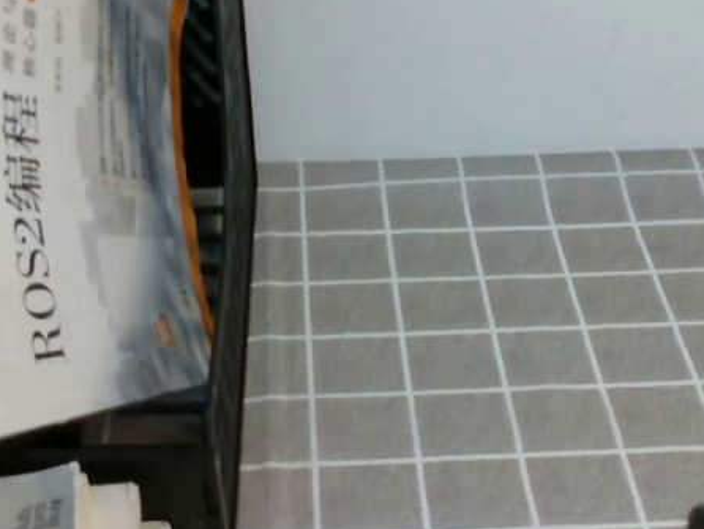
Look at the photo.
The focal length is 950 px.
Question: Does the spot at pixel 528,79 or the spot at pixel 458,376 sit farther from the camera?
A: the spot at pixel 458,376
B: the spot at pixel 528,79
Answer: B: the spot at pixel 528,79

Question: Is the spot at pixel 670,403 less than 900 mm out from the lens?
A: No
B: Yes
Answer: B: Yes

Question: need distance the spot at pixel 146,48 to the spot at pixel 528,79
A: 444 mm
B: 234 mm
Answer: B: 234 mm

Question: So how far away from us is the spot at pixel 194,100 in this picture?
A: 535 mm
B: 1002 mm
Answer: A: 535 mm

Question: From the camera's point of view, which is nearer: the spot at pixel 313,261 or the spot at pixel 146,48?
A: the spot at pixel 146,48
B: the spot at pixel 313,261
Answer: A: the spot at pixel 146,48

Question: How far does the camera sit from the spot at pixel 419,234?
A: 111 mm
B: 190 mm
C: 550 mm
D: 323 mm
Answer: C: 550 mm

